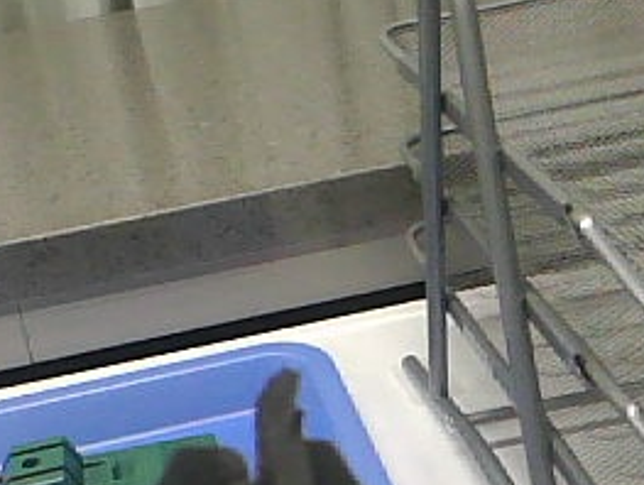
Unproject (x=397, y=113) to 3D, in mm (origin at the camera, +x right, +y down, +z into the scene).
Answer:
(52, -89, 831)

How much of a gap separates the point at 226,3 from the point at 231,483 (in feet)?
3.855

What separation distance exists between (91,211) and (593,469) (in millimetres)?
337

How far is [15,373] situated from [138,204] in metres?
0.133

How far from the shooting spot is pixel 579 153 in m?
0.545

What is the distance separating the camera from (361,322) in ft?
2.485

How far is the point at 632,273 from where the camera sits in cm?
38.5

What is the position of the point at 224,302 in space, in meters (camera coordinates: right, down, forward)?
(-0.062, 0.038, 0.754)

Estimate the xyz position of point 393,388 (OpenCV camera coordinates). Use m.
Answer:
(0.040, 0.082, 0.682)

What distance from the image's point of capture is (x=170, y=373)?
66.5cm

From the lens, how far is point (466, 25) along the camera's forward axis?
17.86 inches

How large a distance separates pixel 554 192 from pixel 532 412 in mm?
108

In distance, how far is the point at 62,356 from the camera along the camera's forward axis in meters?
0.747

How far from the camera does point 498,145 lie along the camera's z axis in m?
0.458

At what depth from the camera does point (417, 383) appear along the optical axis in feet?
2.213

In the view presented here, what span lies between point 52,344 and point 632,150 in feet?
1.248

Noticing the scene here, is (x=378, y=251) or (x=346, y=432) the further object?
(x=378, y=251)

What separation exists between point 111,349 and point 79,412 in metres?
0.100

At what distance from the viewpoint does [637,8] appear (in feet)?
2.223
